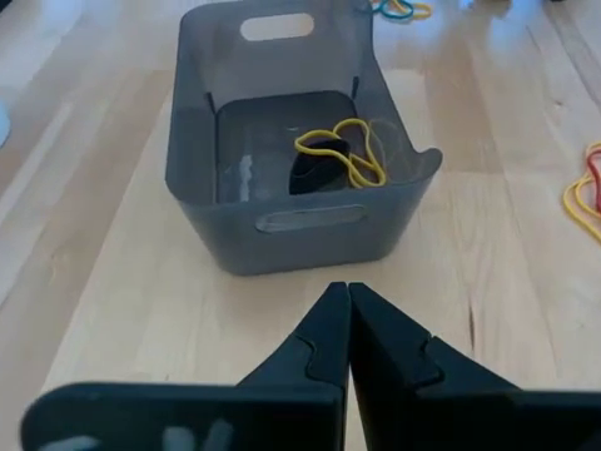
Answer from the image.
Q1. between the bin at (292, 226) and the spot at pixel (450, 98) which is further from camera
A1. The spot at pixel (450, 98).

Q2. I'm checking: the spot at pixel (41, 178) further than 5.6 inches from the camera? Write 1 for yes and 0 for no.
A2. 1

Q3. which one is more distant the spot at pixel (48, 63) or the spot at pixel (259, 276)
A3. The spot at pixel (48, 63).

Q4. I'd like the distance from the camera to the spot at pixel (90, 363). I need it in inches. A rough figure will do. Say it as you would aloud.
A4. Nine inches.

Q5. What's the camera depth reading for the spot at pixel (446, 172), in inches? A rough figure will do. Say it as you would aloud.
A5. Twelve inches.

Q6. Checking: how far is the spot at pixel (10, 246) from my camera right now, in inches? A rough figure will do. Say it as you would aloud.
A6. Eleven inches.

